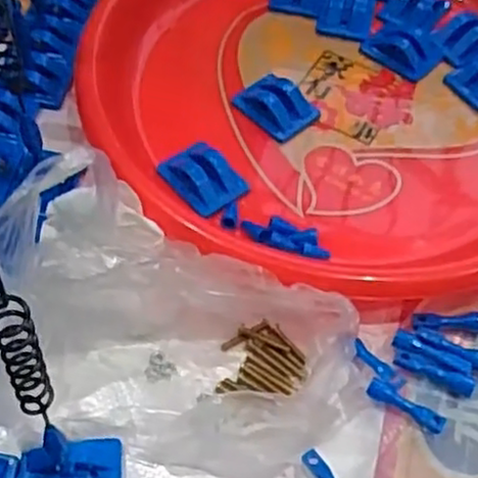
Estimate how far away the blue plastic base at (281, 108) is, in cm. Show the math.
Opposite edges: (253, 82), (298, 133)
True size ~ 4.0 cm
Apparent size = sqrt((298 - 253)**2 + (133 - 82)**2) = 68 px
Focal length ~ 730 px
Depth = focal length * true size / apparent size = 730 * 4.0 / 68 = 42.9 cm
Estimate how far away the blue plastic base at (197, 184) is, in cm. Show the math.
Opposite edges: (178, 153), (226, 207)
True size ~ 4.0 cm
Apparent size = sqrt((226 - 178)**2 + (207 - 153)**2) = 72 px
Depth = focal length * true size / apparent size = 730 * 4.0 / 72 = 40.6 cm
